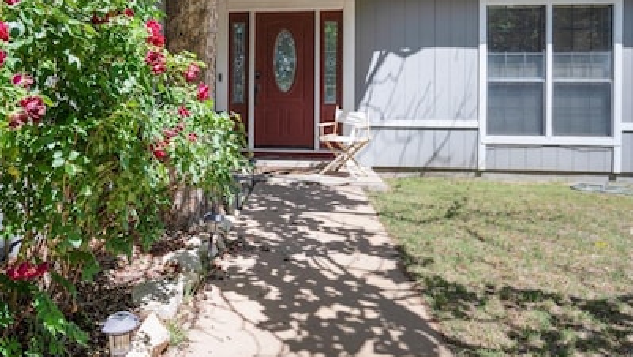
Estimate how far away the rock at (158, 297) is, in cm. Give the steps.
Endpoints: (132, 299), (183, 299)
Actual span ≈ 28.8 cm
Span in pixels = 183 - 132 = 51 px
Focal length ≈ 510 px
Depth = focal length × actual span / span in pixels = 510 × 28.8 / 51 = 288.0 cm
